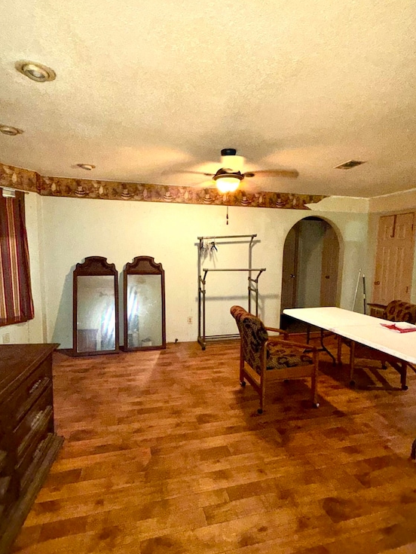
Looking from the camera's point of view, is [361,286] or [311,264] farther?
[311,264]

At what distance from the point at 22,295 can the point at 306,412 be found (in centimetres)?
346

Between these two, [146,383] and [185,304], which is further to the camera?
[185,304]

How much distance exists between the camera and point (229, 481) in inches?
71.1

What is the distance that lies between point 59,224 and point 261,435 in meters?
3.60

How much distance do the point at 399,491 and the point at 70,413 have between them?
8.34 ft

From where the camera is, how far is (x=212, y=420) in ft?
8.05

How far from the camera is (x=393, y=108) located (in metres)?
1.92

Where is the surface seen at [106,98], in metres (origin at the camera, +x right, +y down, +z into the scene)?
(-0.64, -1.12, 1.79)

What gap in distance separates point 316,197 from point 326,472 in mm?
4106

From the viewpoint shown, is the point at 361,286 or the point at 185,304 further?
the point at 361,286

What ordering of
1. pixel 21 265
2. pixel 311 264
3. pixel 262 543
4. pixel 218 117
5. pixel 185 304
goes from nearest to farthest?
pixel 262 543 < pixel 218 117 < pixel 21 265 < pixel 185 304 < pixel 311 264

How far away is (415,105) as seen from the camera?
1.89 metres

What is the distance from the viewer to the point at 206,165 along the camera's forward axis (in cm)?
321

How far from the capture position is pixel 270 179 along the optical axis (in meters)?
3.75

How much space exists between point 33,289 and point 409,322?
14.8 ft

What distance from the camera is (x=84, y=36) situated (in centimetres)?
128

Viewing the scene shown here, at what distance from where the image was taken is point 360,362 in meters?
3.88

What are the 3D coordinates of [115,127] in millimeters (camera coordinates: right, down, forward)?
(-717, -1159, 2203)

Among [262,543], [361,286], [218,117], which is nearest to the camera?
[262,543]

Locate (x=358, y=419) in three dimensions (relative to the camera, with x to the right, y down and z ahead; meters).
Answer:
(1.32, 1.25, 2.50)

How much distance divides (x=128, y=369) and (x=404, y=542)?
112 inches

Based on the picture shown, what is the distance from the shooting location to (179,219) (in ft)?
14.2
